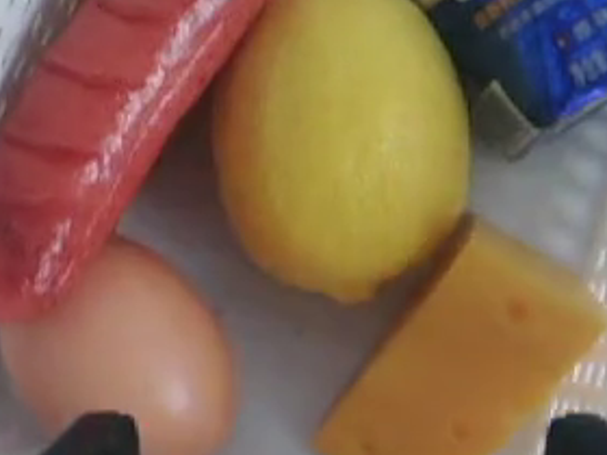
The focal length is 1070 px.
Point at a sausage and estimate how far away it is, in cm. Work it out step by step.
Location: (174, 3)
Edges: (44, 57), (166, 139)
Apparent size = √((166 - 44)² + (139 - 57)²) = 147 px
Physical size ≈ 2.7 cm
Distance from the camera = focal length × physical size / apparent size = 1070 × 2.7 / 147 = 19.7 cm
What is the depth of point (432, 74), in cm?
21.3
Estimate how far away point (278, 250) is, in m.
0.214
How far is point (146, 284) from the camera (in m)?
0.211
